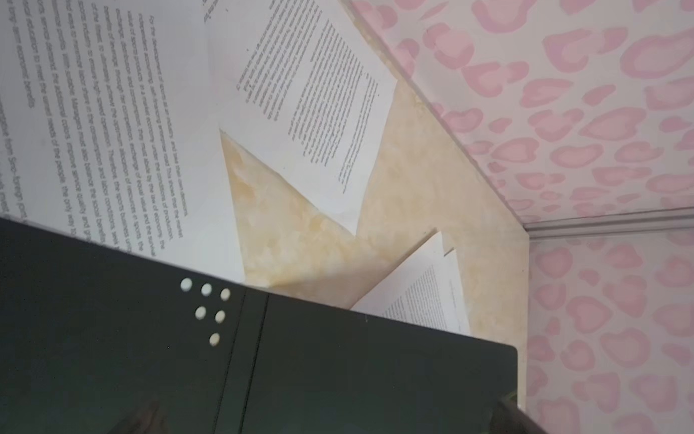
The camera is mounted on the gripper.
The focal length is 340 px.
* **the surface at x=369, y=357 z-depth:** 27.0 cm
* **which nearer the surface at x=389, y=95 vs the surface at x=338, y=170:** The surface at x=338, y=170
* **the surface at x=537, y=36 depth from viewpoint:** 42.7 cm
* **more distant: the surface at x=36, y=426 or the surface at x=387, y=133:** The surface at x=387, y=133
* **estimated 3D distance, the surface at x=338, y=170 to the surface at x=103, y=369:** 24.3 cm
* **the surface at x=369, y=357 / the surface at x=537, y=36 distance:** 40.4 cm
